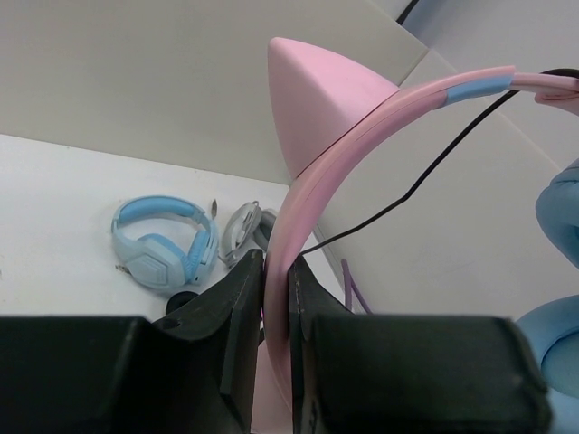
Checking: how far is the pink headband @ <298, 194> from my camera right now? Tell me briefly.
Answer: Estimated at 4.7 in.
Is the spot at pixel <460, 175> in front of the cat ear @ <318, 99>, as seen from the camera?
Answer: Nope.
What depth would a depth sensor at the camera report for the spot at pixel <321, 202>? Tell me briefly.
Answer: 4.7 in.
